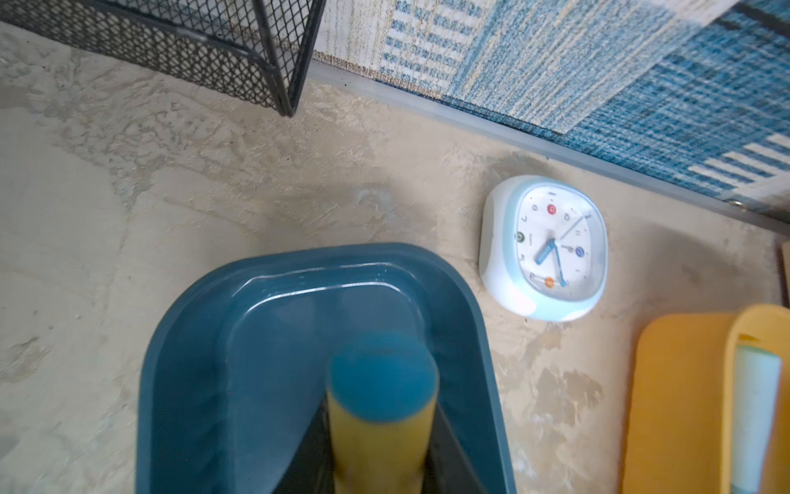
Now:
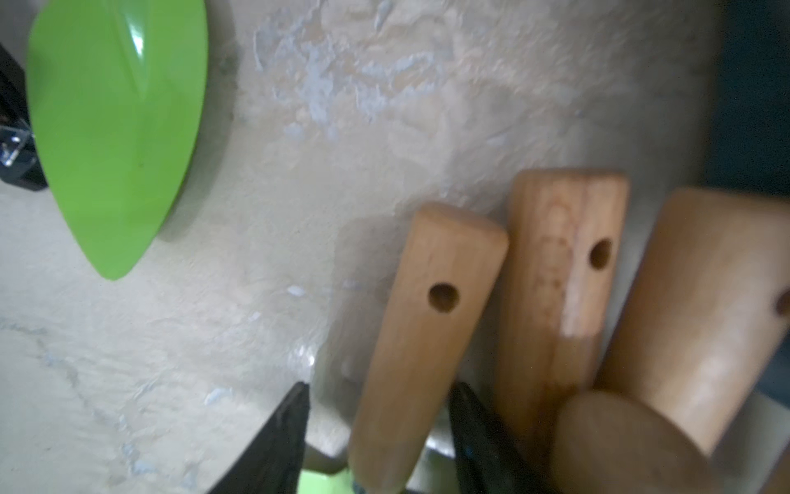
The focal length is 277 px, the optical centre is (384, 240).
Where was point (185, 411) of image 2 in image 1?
out of view
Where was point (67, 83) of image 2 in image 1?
out of view
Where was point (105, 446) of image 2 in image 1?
out of view
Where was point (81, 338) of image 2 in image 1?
out of view
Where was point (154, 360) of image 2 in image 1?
out of view
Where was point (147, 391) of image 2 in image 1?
out of view
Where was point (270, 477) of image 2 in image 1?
on the gripper
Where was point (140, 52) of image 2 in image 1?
out of view
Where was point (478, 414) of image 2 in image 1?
on the gripper
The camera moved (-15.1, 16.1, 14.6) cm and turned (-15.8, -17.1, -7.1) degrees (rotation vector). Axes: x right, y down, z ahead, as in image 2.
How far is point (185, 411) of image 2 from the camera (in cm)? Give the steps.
In image 1: out of view, so can't triangulate
Depth ~ 10.8 cm
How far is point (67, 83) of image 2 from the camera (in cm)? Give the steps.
In image 1: out of view, so can't triangulate
Depth ~ 9.8 cm
